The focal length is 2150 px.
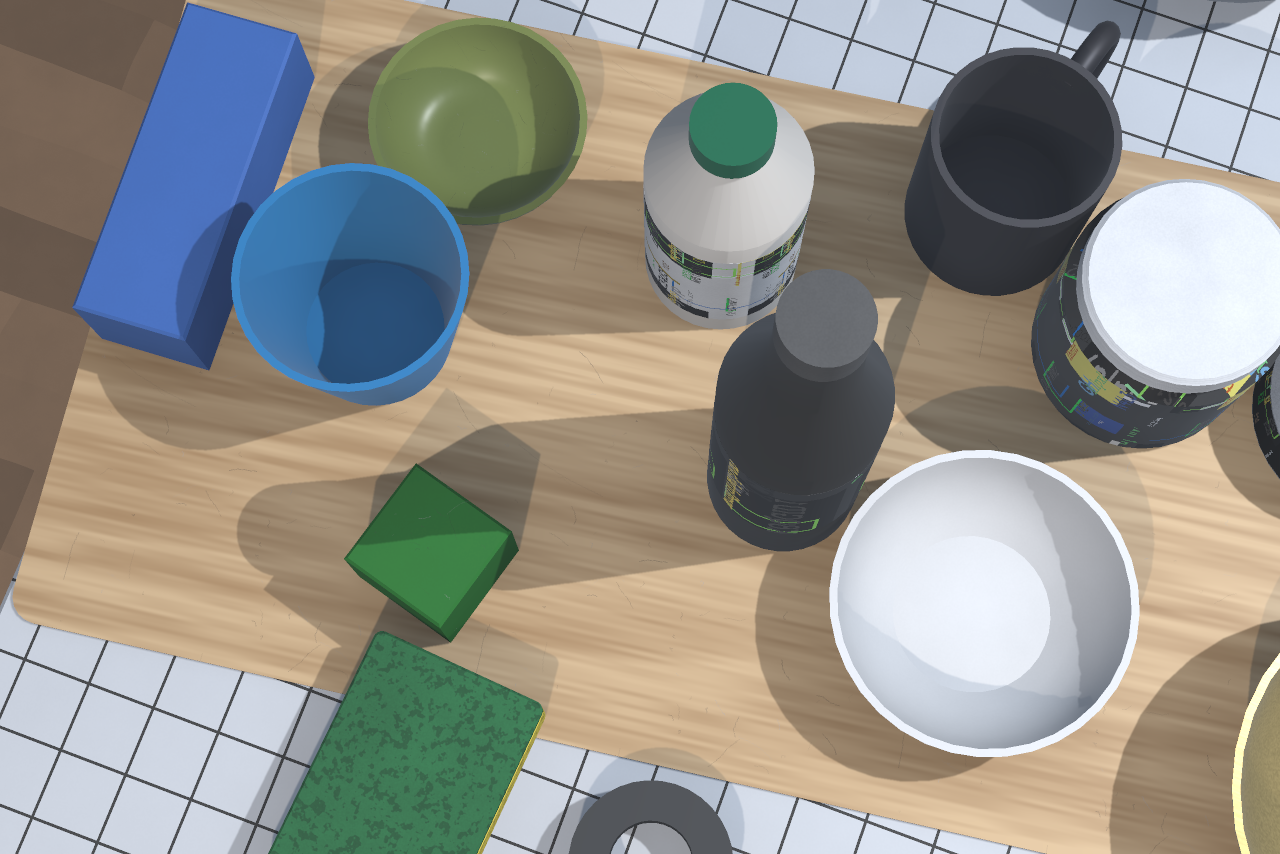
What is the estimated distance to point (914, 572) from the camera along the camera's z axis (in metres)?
0.842

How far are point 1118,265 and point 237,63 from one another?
1.142 feet

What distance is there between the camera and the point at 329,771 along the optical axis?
0.805m

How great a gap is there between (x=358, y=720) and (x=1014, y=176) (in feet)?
1.121

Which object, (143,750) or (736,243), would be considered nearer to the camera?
(736,243)

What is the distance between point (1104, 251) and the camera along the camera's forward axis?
2.539 feet

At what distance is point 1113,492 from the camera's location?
85.2cm

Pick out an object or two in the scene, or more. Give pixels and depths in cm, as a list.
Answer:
- bottle (725, 205): 75.2 cm

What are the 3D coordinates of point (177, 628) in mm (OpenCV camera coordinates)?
(-181, 79, 843)

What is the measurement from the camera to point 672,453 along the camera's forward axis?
857mm

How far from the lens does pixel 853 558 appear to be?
0.821m

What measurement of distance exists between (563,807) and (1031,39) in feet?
1.213

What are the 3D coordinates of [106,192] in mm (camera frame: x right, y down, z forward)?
(-389, -171, 1568)

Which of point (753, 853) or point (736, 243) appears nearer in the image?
point (736, 243)

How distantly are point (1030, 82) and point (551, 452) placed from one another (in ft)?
0.773

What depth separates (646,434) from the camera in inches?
33.83

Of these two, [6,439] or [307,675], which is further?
[6,439]

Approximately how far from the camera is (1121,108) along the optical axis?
89.0 centimetres
